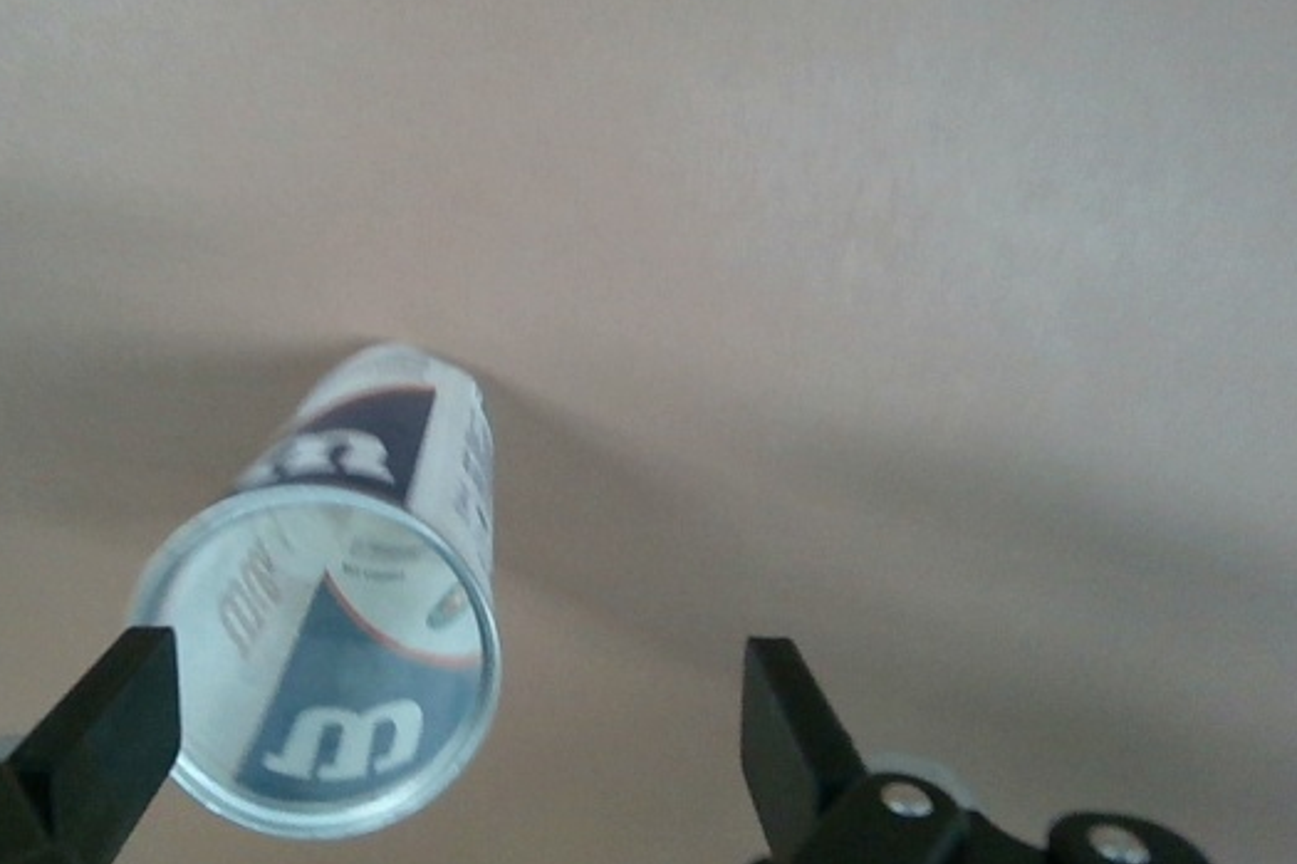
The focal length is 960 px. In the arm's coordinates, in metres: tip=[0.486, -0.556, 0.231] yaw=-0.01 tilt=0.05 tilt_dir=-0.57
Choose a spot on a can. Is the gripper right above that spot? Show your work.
Can: pixel (280, 726)
Spot straight below the gripper: (467, 596)
Offset right in the picture: about -0.047 m
Offset up in the picture: about -0.041 m
Picture right, in the arm's axes = (cos(yaw), sin(yaw)) = (cos(-0.01), sin(-0.01)) = (1.000, -0.010)
Picture up, in the arm's axes = (-sin(yaw), cos(yaw)) = (0.010, 1.000)
Move = offset right * picture right + offset up * picture up = -0.047 * (1.000, -0.010) + (-0.041) * (0.010, 1.000) = (-0.047, -0.041) m
Target = tip + move = (0.486, -0.556) + (-0.047, -0.041) = (0.439, -0.597) m
Length of the move = sqrt((-0.047)^2 + (-0.041)^2) = 0.062 m
Lined up (within 0.02 m)? 0.062 >= 0.02, so no
